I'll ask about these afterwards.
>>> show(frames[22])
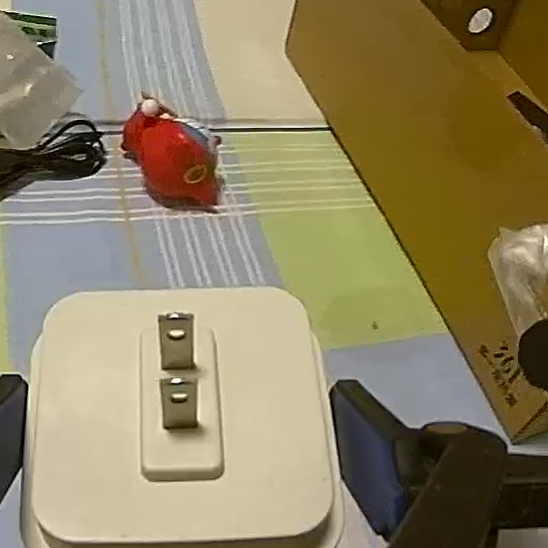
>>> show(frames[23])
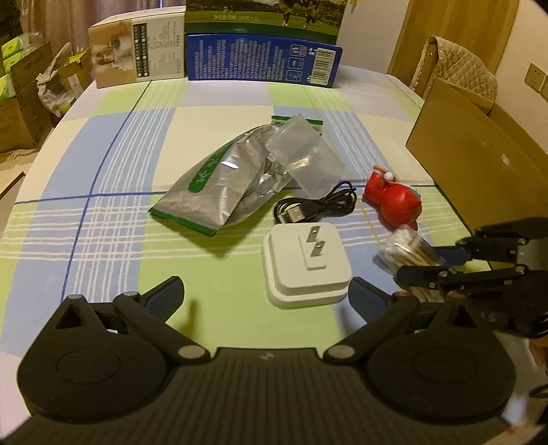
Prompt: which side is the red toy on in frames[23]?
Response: right

